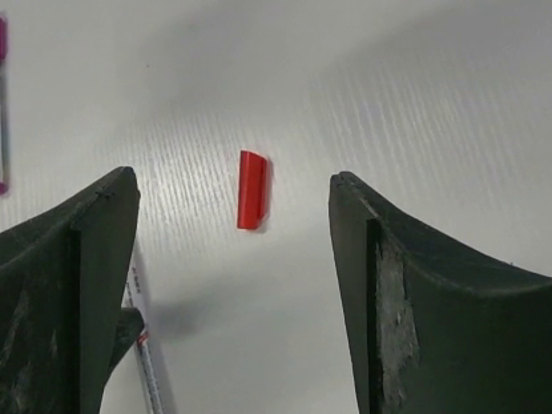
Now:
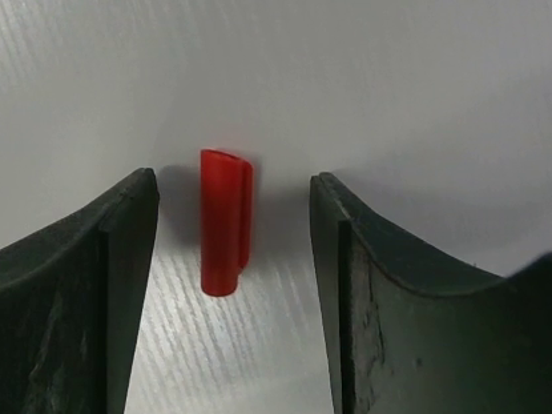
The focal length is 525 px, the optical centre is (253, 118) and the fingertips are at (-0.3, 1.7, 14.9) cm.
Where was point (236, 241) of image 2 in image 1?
[256, 203]
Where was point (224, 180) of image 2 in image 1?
[251, 167]
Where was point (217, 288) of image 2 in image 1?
[244, 225]
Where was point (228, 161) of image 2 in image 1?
[253, 157]
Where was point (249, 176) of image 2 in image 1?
[266, 167]
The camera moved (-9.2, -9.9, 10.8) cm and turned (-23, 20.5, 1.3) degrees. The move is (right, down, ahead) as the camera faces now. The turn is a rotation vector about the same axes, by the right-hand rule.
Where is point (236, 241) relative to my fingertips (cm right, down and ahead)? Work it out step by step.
In image 1: (256, 203)
Lens distortion: small
Without the rotation = (256, 203) rotated by (23, -20.5, -1.3) degrees = (55, -13)
Parallax in y = -13 - 241 = -254 px
Pixels from centre = -13 - 118 = -131 px
Depth = (focal length * move down - pixels from centre * move ahead) / parallax = (525 * (-9.9) - (-131) * 10.8) / (-254) = (-5197.5 - (-1414.8)) / (-254) = -3782.7 / (-254) = 14.9 cm
Right of the camera = (x - centre x) * depth / focal length = (236 - 253) * 14.9 / 525 = -0.5 cm
Down from the camera = (y - centre y) * depth / focal length = (241 - 118) * 14.9 / 525 = 3.5 cm
Offset = (right, down, depth) - fingertips = (-0.5, 3.5, 14.9) - (-0.3, 1.7, 14.9) = (-0.2, 1.8, 0.0) cm
Between the fingers? maybe
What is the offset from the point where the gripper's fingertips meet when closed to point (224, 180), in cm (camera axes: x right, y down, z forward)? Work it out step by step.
In image 1: (251, 167)
Lens distortion: small
Without the rotation = (251, 167) rotated by (23, -20.5, -1.3) degrees = (45, -54)
Parallax in y = -54 - 180 = -234 px
Pixels from centre = -54 - 118 = -172 px
Depth = (focal length * move down - pixels from centre * move ahead) / parallax = (525 * (-9.9) - (-172) * 10.8) / (-234) = (-5197.5 - (-1857.6)) / (-234) = -3339.9 / (-234) = 14.3 cm
Right of the camera = (x - centre x) * depth / focal length = (224 - 253) * 14.3 / 525 = -0.8 cm
Down from the camera = (y - centre y) * depth / focal length = (180 - 118) * 14.3 / 525 = 1.7 cm
Offset = (right, down, depth) - fingertips = (-0.8, 1.7, 14.3) - (-0.3, 1.7, 14.9) = (-0.5, 0.0, -0.6) cm
Between the fingers? yes
